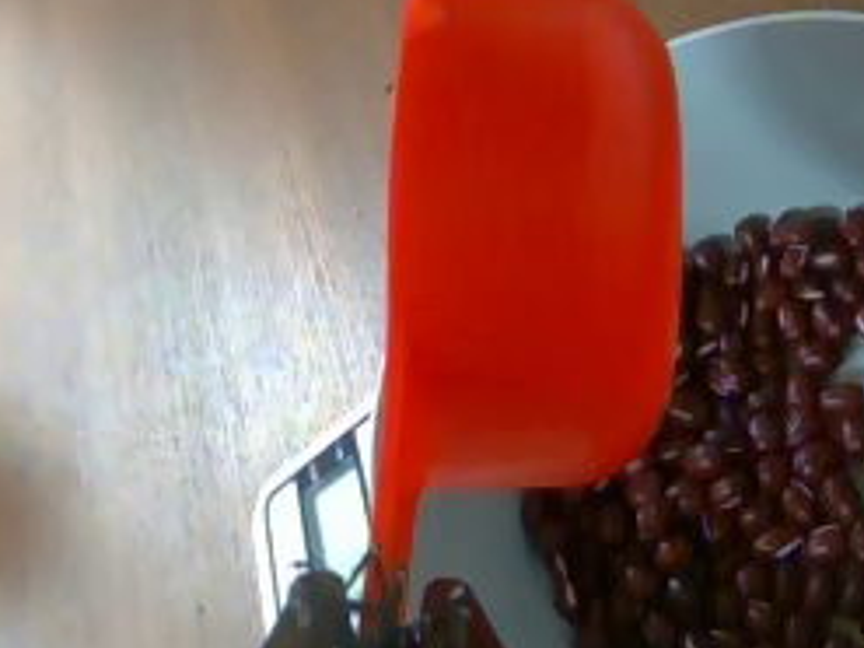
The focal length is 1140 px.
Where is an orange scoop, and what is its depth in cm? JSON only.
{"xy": [533, 138], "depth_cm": 10.0}
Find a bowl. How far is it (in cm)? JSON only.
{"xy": [851, 110], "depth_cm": 18.5}
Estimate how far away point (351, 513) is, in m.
0.284
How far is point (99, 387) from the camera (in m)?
0.417
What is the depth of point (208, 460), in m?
0.359
